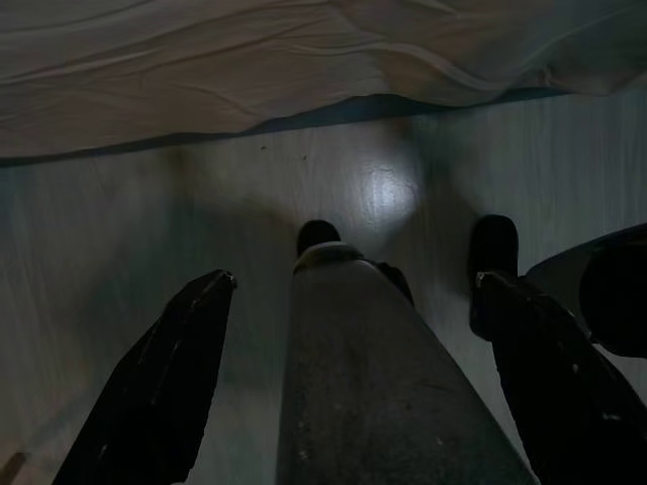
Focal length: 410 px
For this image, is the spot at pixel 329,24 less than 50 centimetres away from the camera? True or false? true
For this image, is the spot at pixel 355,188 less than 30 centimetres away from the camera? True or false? false
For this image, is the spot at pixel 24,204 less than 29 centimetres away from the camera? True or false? false
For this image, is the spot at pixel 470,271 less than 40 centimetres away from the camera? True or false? false
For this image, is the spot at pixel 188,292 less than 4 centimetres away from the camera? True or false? false
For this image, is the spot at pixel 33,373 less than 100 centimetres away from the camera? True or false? true
